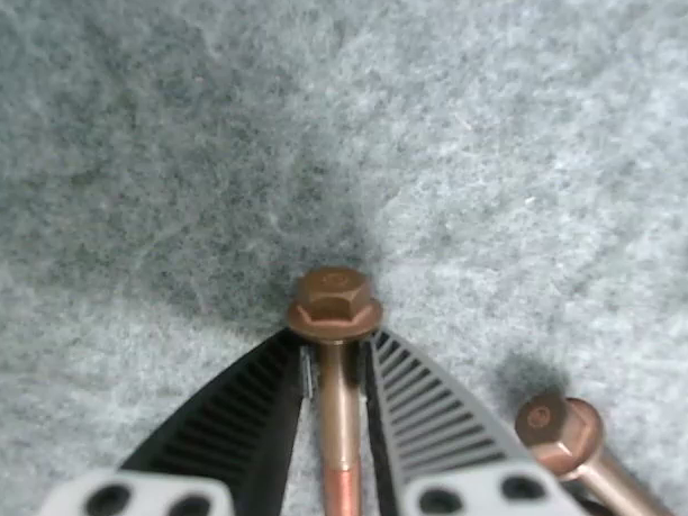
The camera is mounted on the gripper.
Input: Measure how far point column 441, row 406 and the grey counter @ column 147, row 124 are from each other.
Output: roughly 8.4cm
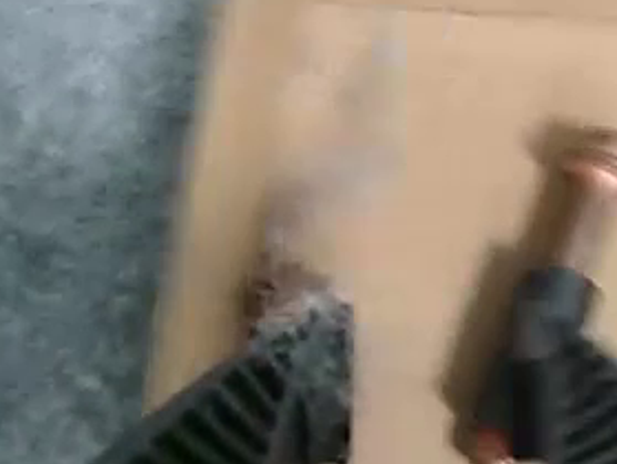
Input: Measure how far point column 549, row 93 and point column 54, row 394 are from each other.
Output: roughly 13.4cm
